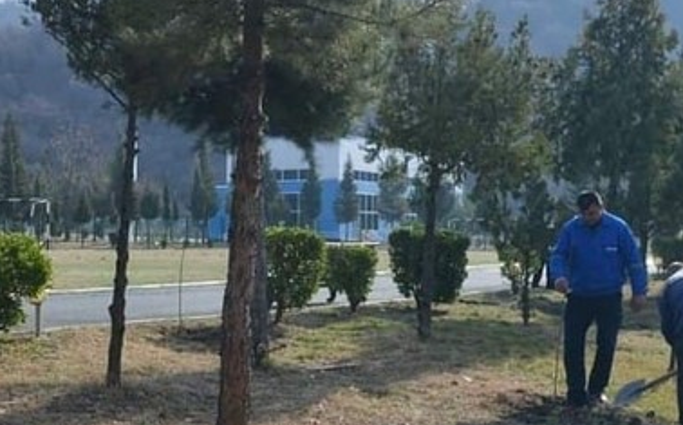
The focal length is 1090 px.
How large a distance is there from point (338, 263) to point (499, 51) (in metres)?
4.06

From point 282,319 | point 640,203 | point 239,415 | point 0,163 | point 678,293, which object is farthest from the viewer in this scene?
point 0,163

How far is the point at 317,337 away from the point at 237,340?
851cm

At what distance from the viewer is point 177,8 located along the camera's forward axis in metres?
5.70

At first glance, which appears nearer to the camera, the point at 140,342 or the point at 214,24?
the point at 214,24

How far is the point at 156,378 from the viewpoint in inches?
385

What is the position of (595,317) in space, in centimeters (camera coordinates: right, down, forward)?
(220, 93, 986)

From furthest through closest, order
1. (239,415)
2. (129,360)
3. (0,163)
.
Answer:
(0,163), (129,360), (239,415)

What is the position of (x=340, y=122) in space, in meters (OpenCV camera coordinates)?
(-0.02, -0.99, 12.32)

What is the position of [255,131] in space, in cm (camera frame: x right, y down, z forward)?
(-45, -42, 577)

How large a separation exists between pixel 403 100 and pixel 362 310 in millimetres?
3749

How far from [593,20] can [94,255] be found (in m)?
23.9

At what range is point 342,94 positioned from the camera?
1167 centimetres

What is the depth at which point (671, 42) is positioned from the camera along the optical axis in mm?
26032

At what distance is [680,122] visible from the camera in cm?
2674

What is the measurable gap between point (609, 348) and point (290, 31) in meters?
4.99

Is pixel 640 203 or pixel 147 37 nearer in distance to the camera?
pixel 147 37

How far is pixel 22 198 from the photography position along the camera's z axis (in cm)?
6360

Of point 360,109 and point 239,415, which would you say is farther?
point 360,109

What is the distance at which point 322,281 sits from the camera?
16642mm

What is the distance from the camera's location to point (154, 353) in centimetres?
1172

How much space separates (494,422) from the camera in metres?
9.14

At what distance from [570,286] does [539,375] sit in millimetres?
3028
